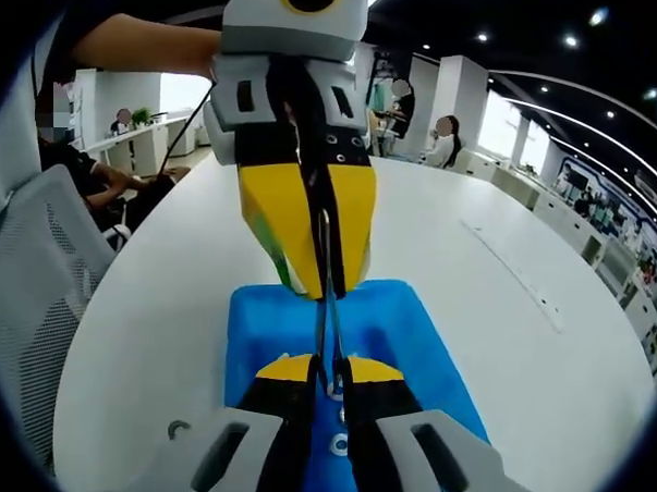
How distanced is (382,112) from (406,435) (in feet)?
6.651

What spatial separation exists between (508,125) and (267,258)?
5.936m

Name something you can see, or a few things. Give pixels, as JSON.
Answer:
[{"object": "tweezers", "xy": [329, 312]}]

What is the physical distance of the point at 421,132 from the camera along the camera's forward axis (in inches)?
153.56

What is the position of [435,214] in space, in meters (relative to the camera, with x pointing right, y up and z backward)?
(0.204, 0.061, -0.406)

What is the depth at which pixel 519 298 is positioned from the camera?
0.232 m

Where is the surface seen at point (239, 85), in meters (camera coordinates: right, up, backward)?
(-0.042, 0.075, -0.082)

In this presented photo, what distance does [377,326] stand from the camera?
0.577 feet

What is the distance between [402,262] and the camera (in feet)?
0.880

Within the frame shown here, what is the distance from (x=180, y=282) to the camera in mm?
195

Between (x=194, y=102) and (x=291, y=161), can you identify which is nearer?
(x=291, y=161)

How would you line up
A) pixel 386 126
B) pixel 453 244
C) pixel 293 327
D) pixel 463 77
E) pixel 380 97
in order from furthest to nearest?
pixel 463 77 → pixel 386 126 → pixel 380 97 → pixel 453 244 → pixel 293 327

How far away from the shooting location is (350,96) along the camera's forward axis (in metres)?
0.102

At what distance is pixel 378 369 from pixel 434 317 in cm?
14.1

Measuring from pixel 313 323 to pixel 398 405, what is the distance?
0.350ft

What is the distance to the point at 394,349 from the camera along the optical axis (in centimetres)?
15.8

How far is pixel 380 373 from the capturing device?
0.085 metres

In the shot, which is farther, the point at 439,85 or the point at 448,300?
the point at 439,85
